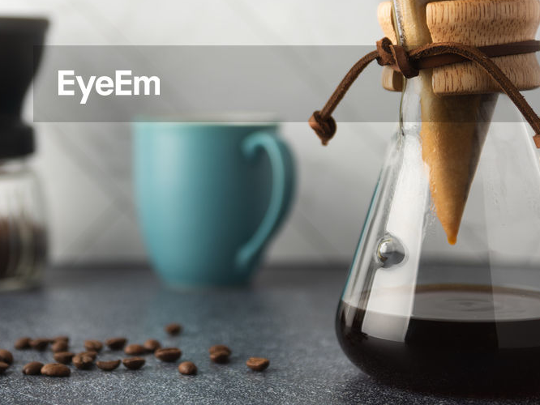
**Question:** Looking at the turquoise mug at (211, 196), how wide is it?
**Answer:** It's about 0.102 m across.

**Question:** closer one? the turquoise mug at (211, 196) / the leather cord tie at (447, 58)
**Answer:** The leather cord tie is closer.

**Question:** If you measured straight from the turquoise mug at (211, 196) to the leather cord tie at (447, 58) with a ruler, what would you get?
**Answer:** It comes to 0.267 m.

